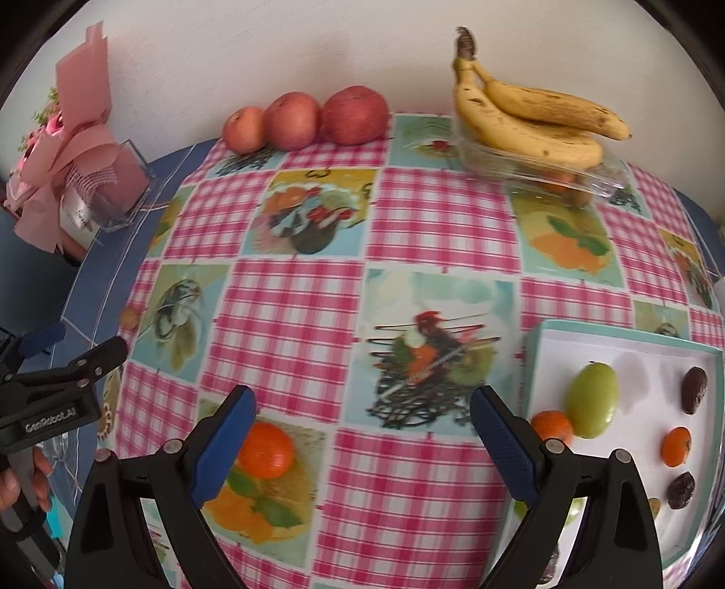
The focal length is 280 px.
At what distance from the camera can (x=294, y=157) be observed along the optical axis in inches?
11.52

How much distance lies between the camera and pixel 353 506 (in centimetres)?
15.2

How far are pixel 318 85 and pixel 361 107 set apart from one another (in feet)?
0.383

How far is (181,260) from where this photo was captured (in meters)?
0.255

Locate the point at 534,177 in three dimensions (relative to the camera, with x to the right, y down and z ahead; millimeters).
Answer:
(153, -119, 190)

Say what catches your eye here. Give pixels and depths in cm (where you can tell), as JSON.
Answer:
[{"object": "white tray", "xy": [635, 347]}, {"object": "loose orange", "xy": [265, 450], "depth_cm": 14.7}, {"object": "green fruit", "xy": [592, 399], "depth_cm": 12.0}, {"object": "clear plastic box", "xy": [589, 181]}, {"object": "brown fruit", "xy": [129, 316], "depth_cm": 22.3}]

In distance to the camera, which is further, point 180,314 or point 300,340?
point 180,314

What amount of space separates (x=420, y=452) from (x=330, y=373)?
0.270ft

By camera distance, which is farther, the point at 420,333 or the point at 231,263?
the point at 231,263

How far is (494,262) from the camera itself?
19.5 centimetres

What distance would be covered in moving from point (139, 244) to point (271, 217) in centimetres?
23.0

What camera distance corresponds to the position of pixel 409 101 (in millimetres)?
288

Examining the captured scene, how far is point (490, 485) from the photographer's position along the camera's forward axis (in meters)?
0.143

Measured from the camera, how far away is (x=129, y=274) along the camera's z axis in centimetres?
27.4

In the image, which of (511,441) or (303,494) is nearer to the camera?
(511,441)

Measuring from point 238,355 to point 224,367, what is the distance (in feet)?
0.053

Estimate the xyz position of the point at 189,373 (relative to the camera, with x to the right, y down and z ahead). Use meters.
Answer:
(-0.150, 0.054, 0.206)

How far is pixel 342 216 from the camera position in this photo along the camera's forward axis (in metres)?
0.234
